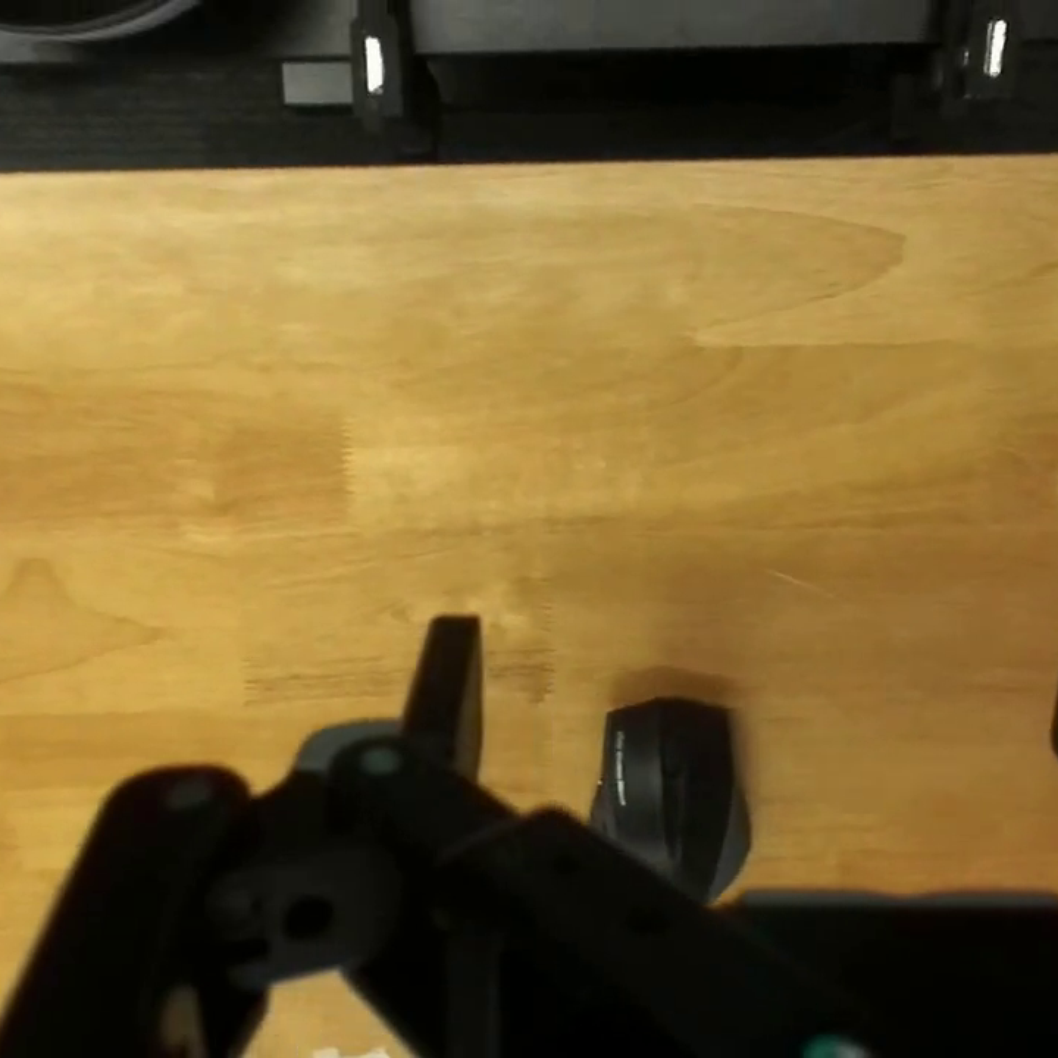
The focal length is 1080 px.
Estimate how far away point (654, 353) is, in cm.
43.7
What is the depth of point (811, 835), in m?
0.493
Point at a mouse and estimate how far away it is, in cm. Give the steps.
Location: (667, 779)
Endpoints: (598, 783), (749, 809)
Apparent size = sqrt((749 - 598)^2 + (809 - 783)^2) = 153 px
Actual size: about 6.9 cm
Depth = focal length * actual size / apparent size = 1080 * 6.9 / 153 = 48.7 cm
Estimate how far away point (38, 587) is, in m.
0.461
